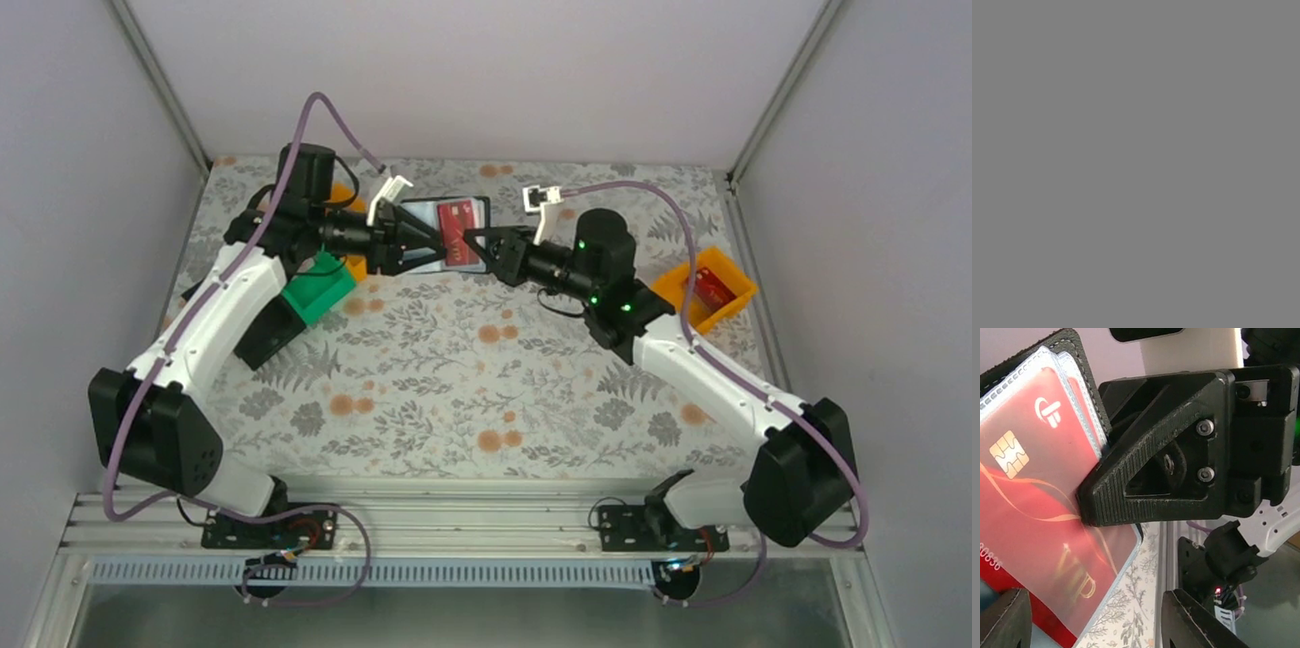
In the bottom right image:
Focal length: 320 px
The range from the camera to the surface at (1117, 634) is 45.8 cm.
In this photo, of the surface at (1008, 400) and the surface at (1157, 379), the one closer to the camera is the surface at (1008, 400).
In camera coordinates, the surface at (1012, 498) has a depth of 8.4 cm.
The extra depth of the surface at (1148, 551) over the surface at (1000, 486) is 53.4 cm.
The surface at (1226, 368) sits 16.3 cm from the camera.
